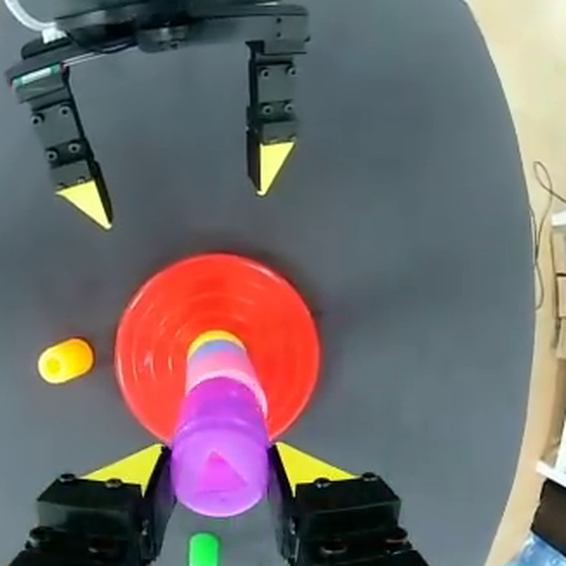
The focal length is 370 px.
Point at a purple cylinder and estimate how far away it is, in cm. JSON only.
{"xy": [217, 450], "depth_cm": 10.0}
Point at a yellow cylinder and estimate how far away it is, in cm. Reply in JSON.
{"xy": [68, 358], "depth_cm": 26.5}
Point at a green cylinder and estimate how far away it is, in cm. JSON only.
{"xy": [204, 544], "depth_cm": 30.9}
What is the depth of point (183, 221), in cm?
30.8
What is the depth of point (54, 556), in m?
0.061
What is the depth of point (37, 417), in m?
0.314
